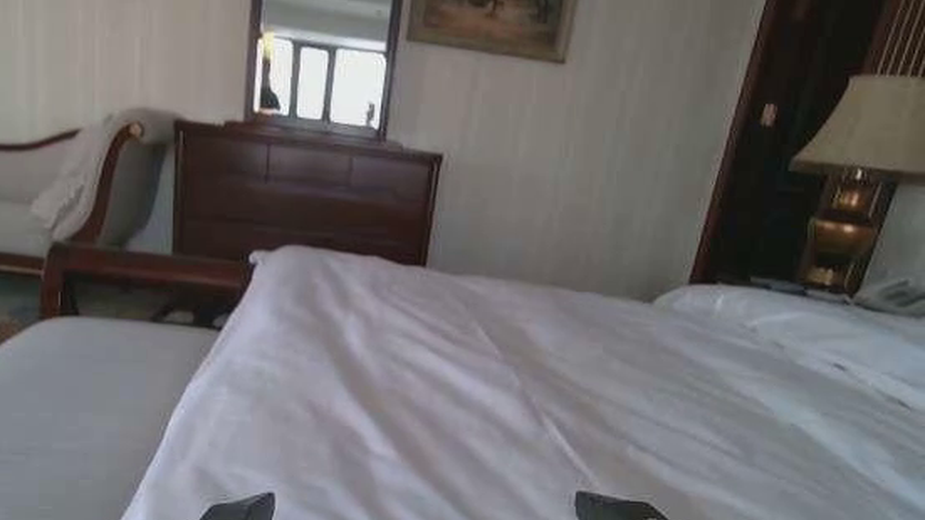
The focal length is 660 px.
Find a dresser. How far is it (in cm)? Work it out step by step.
Position in the image: (259, 187)
Edge pixels: (175, 189), (433, 201)
Span in pixels = √((433 - 175)² + (201 - 189)²) = 258 px
True span ≈ 114.8 cm
Depth = focal length · true span / span in pixels = 660 · 114.8 / 258 = 293.7 cm
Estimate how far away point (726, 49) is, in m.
3.362
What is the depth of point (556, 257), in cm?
362.7
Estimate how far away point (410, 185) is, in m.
2.973
